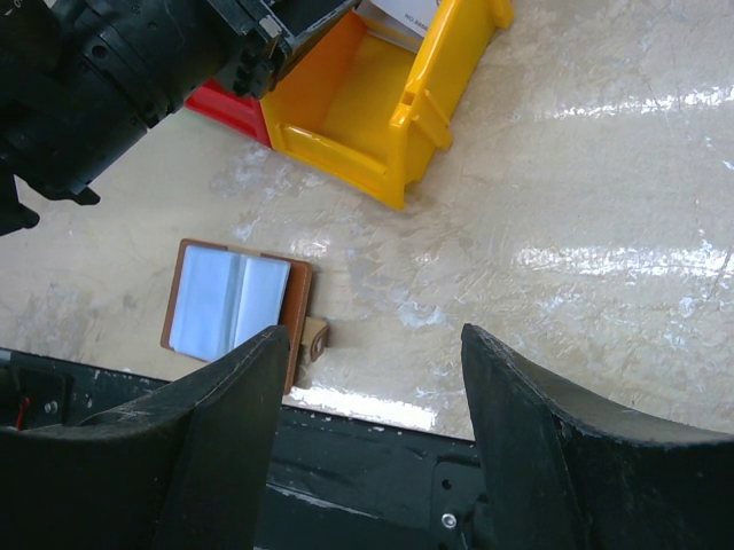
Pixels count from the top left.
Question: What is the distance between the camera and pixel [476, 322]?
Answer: I'd estimate 0.299 meters.

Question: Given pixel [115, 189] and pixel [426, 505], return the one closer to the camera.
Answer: Going with pixel [426, 505].

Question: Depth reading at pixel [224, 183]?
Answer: The camera is 0.408 meters from pixel [224, 183].

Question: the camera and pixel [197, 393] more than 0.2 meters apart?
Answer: no

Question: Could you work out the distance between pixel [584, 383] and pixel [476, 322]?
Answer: My estimate is 0.074 meters.

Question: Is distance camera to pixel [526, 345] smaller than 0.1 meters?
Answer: no

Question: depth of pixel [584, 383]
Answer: The camera is 0.268 meters from pixel [584, 383].

